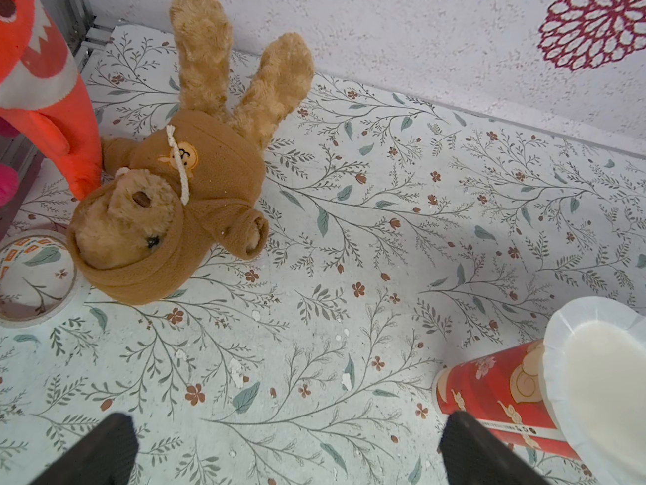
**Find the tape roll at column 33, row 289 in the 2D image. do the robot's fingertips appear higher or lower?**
lower

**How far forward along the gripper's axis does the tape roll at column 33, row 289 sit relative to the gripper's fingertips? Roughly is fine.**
about 21 cm

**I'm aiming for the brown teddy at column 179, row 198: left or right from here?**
left

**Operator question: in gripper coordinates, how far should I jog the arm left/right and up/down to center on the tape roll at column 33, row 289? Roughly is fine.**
26 cm left and 10 cm down

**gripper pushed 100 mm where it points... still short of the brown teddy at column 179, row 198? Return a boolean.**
true

